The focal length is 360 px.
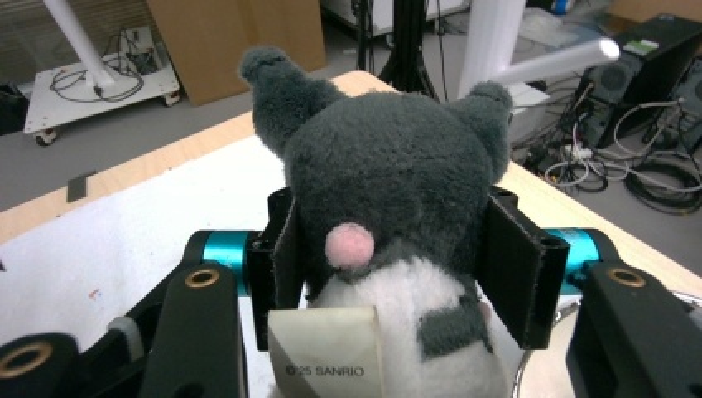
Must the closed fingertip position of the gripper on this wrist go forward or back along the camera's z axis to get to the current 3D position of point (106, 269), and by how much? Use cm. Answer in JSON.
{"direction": "forward", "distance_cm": 22.4}

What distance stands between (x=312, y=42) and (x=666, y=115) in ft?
5.105

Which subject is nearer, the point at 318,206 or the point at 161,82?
the point at 318,206

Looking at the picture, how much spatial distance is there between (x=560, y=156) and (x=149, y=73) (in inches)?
77.93

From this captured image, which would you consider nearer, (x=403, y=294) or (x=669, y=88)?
(x=403, y=294)

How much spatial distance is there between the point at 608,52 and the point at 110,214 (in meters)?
0.441

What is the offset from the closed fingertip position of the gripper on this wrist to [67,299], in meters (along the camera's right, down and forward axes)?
(-0.260, 0.083, 0.204)

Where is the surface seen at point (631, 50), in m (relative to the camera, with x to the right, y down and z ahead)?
(0.872, -0.459, 1.108)

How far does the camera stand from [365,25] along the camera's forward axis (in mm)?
1510

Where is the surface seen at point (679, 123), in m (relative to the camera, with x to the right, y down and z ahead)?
(1.118, -0.254, 1.215)

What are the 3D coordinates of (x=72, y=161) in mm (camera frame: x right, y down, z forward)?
(-1239, -163, 1588)

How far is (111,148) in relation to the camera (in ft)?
5.354

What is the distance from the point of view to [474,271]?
8.8cm

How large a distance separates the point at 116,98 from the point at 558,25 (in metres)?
2.416

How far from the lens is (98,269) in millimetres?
337

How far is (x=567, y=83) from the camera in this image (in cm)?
161.2

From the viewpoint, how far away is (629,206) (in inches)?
46.73

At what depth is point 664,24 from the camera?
1200mm

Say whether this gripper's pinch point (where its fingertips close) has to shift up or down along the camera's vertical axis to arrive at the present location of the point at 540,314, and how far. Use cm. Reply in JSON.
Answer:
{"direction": "down", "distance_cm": 1.7}

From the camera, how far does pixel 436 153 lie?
0.076 metres

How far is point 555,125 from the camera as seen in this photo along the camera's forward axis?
4.479 feet

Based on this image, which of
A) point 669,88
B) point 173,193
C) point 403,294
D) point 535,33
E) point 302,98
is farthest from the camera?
point 535,33

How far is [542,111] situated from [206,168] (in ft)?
4.313

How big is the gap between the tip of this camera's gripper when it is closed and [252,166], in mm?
339

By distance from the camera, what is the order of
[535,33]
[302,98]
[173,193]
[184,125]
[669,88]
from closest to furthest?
[302,98]
[173,193]
[669,88]
[184,125]
[535,33]

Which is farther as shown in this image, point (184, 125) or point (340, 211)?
point (184, 125)

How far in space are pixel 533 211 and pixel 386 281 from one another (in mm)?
332
